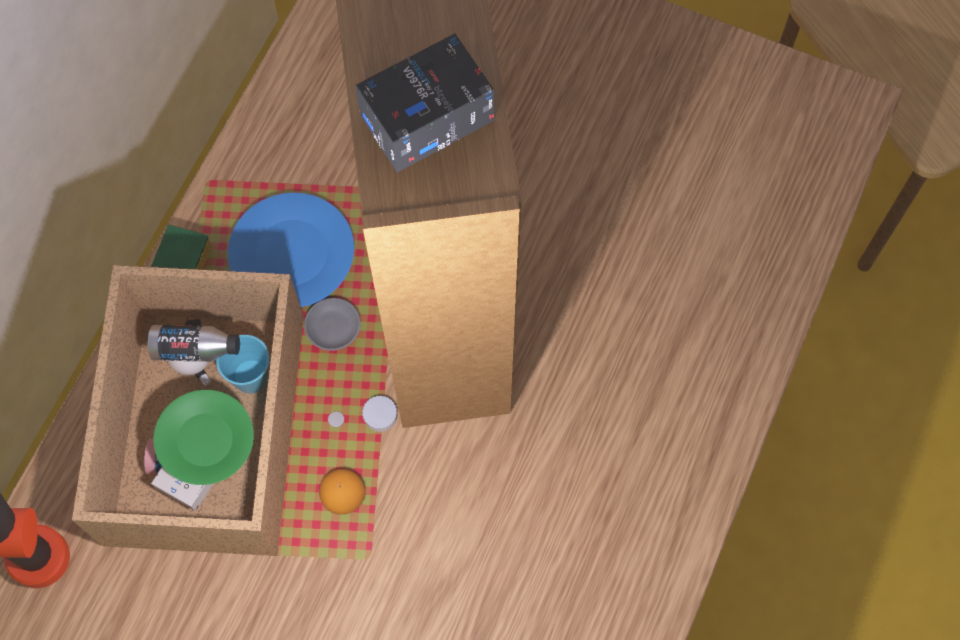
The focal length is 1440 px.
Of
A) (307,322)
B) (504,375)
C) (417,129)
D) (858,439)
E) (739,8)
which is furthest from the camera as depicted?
(739,8)

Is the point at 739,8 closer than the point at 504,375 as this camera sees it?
No

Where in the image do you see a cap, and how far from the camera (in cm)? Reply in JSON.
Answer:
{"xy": [380, 413], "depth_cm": 218.7}

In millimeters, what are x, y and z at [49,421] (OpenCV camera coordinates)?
(-848, 200, 2839)

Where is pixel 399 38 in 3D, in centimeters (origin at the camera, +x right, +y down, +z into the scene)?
(-8.9, -31.2, 160.0)

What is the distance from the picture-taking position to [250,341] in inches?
85.67

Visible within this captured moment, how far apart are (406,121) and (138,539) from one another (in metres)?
0.89

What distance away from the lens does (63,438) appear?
2.19 meters

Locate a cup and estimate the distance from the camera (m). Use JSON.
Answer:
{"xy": [246, 365], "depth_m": 2.228}

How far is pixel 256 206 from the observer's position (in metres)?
2.32

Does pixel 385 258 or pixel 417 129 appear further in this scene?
pixel 385 258

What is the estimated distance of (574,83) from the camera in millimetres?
2410

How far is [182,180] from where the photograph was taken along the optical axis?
301.5 centimetres

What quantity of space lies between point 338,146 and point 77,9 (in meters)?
0.47

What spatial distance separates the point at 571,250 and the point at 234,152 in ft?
1.89

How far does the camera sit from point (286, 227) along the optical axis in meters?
2.31

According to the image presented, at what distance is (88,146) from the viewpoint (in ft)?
8.37

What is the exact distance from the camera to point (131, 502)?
7.072 feet

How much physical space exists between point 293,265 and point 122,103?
0.57 metres
